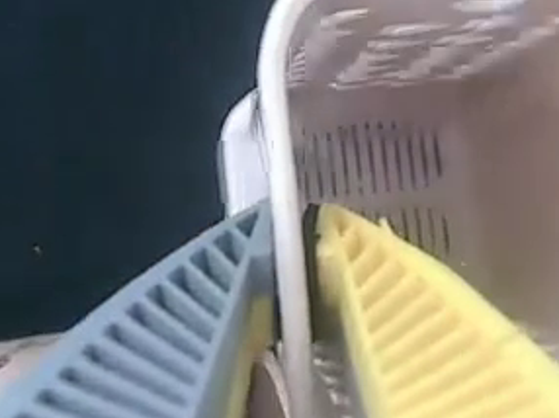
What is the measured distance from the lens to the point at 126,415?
0.309 ft

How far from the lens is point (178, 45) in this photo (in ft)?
0.917

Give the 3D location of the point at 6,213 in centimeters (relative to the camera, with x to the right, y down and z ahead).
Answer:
(-8.1, 0.1, 27.8)

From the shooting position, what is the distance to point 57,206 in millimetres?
278

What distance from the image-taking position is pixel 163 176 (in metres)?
0.277

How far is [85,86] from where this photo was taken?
0.917ft

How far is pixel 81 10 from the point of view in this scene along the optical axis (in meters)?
0.281

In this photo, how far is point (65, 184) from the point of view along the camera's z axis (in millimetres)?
278

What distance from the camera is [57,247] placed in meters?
0.277

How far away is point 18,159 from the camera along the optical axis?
27.9 centimetres

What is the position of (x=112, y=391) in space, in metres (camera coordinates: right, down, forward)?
(-0.017, 0.019, 0.097)
